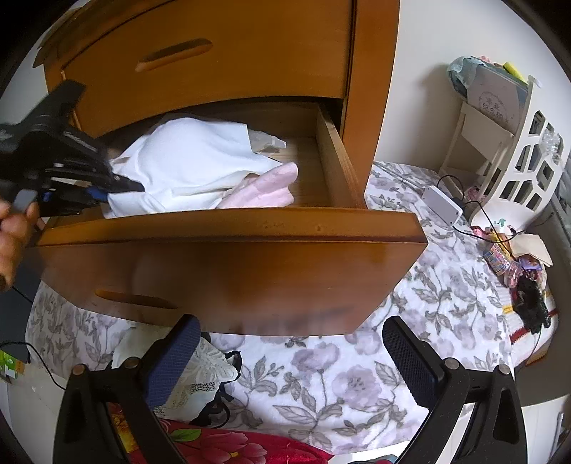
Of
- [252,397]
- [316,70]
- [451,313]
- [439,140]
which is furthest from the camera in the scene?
[439,140]

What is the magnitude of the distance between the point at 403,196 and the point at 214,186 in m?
0.477

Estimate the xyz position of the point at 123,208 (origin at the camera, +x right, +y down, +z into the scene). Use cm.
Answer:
(-16.5, -4.3, 17.0)

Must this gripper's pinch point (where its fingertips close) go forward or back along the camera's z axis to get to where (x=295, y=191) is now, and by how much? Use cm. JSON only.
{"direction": "forward", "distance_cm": 11.6}

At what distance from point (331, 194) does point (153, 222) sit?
0.183m

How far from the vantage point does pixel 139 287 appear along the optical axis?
124mm

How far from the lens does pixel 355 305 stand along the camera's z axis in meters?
0.135

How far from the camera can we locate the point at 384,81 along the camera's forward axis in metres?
0.164

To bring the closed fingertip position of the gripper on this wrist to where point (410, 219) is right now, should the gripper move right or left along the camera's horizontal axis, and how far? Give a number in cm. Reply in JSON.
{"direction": "right", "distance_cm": 5.4}

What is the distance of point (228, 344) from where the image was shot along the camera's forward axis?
303 mm

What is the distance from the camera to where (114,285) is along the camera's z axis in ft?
0.409

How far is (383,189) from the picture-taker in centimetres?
51.1

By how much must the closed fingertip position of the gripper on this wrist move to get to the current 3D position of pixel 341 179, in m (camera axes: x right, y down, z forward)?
(0.043, -0.098, 0.046)

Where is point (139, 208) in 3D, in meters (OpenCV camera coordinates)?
(-0.147, -0.042, 0.175)

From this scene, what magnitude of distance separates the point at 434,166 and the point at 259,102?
2.164 ft

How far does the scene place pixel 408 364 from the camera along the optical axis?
0.079 meters

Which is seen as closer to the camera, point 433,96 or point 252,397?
point 252,397

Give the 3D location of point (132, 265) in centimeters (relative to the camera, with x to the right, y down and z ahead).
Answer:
(-8.7, 0.8, 9.9)

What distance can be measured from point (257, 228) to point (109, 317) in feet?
1.420

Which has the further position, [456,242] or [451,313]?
[456,242]

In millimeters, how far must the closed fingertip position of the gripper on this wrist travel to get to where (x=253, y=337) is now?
211

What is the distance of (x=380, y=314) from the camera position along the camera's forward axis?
12.91 inches

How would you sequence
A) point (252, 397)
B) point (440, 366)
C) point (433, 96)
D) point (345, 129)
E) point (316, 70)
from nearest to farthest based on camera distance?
point (440, 366) → point (316, 70) → point (345, 129) → point (252, 397) → point (433, 96)

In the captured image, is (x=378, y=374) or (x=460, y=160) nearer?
(x=378, y=374)

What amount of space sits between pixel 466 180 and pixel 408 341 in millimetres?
883

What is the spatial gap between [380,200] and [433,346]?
13.62 inches

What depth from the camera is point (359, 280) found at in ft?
0.351
